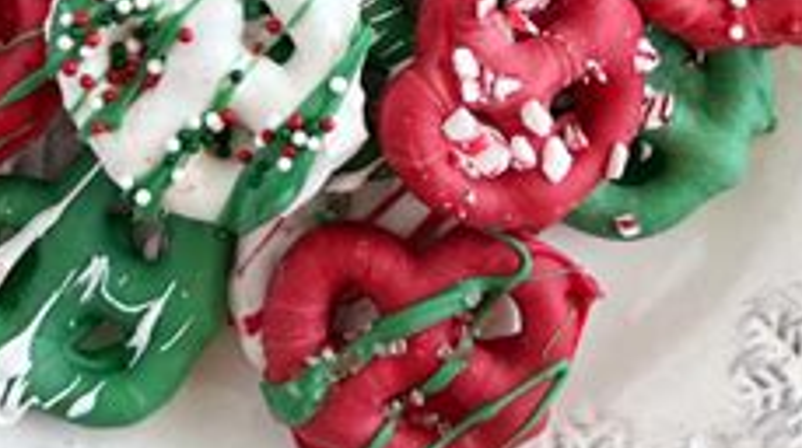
Prompt: What distance separates the red chocolate covered pretzel located at (418, 348) from the camera? Round it.
Response: 20 inches

Prompt: what depth is the green chocolate covered pretzel located at (71, 299) at
Round it.
Response: 21 inches

Prompt: What's the 3D distance the red chocolate covered pretzel located at (418, 348) to the green chocolate covered pretzel located at (71, 299)? Round it.
Response: 2 inches

Prompt: Estimate the distance between the camera and point (82, 26). Round it.
Response: 20 inches

Prompt: How far does point (145, 61) lie from the point of view of this shot? Round it.
Response: 20 inches

